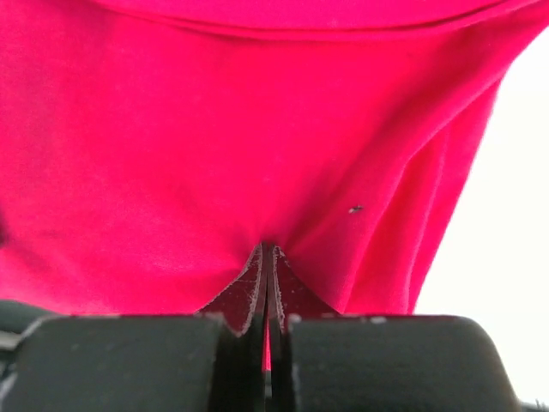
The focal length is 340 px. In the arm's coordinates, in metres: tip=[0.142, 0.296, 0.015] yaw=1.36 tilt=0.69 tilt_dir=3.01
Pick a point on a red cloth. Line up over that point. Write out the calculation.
Red cloth: at (177, 135)
Where the gripper would land: (268, 253)
Offset right in the picture ≈ -0.036 m
Offset up in the picture ≈ 0.052 m
Picture right, in the arm's axes = (cos(yaw), sin(yaw)) = (cos(1.36), sin(1.36)) = (0.209, 0.978)
Picture up, in the arm's axes = (-sin(yaw), cos(yaw)) = (-0.978, 0.209)
Move = offset right × picture right + offset up × picture up = -0.036 × (0.209, 0.978) + 0.052 × (-0.978, 0.209) = (-0.058, -0.024) m
Target = tip + move = (0.142, 0.296) + (-0.058, -0.024) = (0.084, 0.272) m
Length of the move = √((-0.058)² + (-0.024)²) = 0.063 m
Already lined up (within 0.02 m)? 0.063 ≥ 0.02, so no
